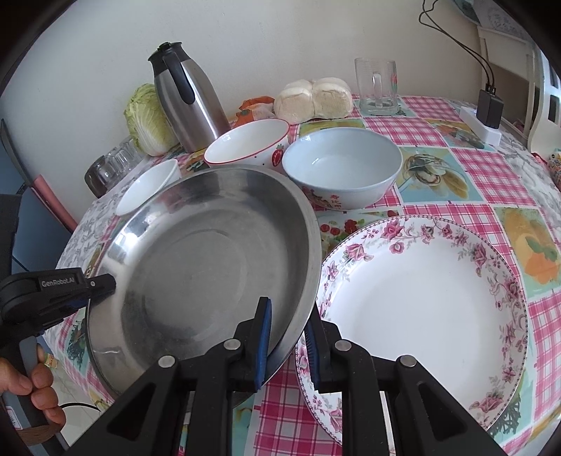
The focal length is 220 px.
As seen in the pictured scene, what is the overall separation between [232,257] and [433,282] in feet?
0.539

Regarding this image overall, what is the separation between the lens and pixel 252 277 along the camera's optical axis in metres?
0.160

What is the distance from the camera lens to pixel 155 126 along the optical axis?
0.405 m

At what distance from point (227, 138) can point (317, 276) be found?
25.2cm

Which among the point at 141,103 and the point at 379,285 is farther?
the point at 141,103

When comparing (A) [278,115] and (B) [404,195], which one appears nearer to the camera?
(B) [404,195]

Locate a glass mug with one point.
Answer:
[377, 88]

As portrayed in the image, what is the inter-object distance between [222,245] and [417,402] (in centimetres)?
17.6

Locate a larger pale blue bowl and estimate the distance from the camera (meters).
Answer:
(342, 168), 0.209 meters

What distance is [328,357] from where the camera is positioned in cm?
7.2

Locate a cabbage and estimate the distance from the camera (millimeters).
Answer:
(147,119), 382 millimeters

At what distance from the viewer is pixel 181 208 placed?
8.41 inches

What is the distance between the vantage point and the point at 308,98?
0.314m

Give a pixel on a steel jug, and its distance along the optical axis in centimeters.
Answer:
(189, 102), 30.4 centimeters

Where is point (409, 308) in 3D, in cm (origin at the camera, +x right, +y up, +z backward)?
(9.1, -4.5, -13.5)

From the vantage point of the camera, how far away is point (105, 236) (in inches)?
13.24

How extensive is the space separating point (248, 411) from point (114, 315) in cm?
15.1

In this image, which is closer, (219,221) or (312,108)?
(219,221)

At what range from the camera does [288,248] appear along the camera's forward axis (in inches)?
6.25

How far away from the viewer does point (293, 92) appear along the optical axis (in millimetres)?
310

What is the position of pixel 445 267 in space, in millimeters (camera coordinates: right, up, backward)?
(131, -17, -139)
